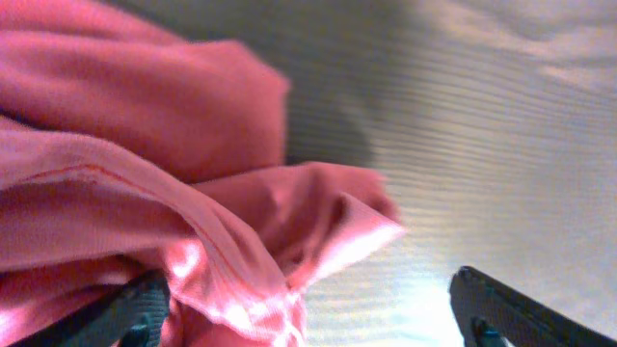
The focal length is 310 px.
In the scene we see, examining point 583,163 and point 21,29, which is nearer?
point 21,29

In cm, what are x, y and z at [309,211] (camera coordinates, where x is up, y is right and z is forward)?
(-1.3, 0.0, 11.1)

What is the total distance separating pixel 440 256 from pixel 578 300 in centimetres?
17.6

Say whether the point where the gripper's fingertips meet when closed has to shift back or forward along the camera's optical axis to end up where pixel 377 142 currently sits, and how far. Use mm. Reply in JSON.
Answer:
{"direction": "forward", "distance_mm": 57}

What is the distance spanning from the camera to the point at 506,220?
20.1 cm

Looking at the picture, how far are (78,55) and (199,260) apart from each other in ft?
0.221

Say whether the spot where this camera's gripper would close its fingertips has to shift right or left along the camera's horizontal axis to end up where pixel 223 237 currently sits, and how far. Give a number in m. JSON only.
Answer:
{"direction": "left", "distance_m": 0.023}

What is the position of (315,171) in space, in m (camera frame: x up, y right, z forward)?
(0.001, 0.002, 0.115)

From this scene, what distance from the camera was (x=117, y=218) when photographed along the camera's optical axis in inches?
3.09

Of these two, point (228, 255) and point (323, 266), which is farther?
point (323, 266)

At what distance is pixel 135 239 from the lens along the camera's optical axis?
0.265 ft

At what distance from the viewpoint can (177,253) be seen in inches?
3.63

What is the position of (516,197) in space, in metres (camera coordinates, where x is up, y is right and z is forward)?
(-0.015, 0.132, 0.200)

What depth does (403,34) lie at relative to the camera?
0.145 m

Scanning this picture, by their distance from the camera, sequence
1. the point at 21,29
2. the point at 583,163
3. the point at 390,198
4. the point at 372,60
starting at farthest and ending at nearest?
the point at 583,163
the point at 390,198
the point at 372,60
the point at 21,29

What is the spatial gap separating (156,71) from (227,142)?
0.096 ft

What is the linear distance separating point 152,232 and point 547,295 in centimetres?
28.6

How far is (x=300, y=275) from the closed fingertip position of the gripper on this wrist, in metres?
0.010

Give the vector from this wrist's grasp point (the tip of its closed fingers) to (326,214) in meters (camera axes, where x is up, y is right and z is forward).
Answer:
(0.019, 0.006, 0.016)

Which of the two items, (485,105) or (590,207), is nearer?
(485,105)

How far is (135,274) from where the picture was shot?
0.296 feet

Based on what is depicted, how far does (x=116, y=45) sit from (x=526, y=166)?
224mm

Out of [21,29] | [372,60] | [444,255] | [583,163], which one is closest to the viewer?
[21,29]

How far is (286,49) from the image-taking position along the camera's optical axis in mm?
127

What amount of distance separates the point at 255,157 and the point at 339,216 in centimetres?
3.6

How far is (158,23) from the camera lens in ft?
0.355

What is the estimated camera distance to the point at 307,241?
0.108 m
